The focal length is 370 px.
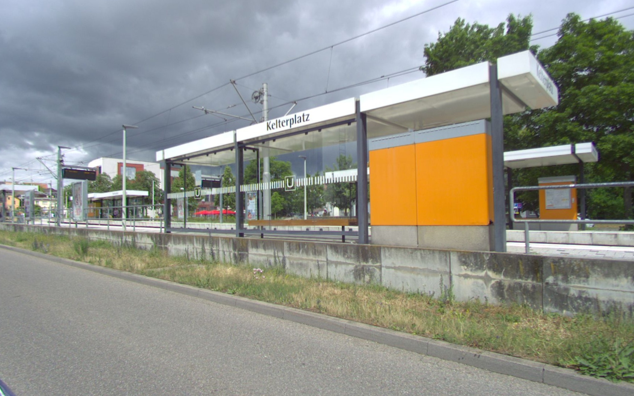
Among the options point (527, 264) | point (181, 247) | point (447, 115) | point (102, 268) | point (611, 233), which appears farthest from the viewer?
point (611, 233)

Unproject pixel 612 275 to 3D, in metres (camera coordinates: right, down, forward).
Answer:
(3.49, 0.89, 4.64)

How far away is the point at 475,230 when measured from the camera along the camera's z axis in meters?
5.77

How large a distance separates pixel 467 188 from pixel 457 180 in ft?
0.68

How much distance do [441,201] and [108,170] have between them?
84062 millimetres

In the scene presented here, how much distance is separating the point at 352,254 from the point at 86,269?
7.10 meters

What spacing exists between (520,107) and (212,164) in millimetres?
9168

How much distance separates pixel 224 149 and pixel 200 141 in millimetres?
842

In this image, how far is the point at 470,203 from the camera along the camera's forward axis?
5838 mm

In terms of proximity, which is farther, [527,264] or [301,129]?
[301,129]

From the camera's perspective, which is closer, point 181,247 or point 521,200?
point 521,200

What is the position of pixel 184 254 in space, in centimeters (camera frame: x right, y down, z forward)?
(-383, 159, 1058)

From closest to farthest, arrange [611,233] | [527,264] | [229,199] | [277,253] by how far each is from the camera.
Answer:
[527,264], [277,253], [611,233], [229,199]

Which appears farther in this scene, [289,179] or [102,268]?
[102,268]

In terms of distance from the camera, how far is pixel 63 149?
19.7m

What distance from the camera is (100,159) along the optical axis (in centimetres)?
7634

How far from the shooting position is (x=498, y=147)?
5.49 metres

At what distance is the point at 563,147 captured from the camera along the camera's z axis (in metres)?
12.6

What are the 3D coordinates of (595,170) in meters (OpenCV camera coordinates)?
(17.01, -1.64, 23.94)

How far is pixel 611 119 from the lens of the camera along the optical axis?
1887 centimetres

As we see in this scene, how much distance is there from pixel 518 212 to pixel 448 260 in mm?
1171

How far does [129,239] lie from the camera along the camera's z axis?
13.1m

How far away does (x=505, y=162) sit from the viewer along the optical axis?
18.0 ft
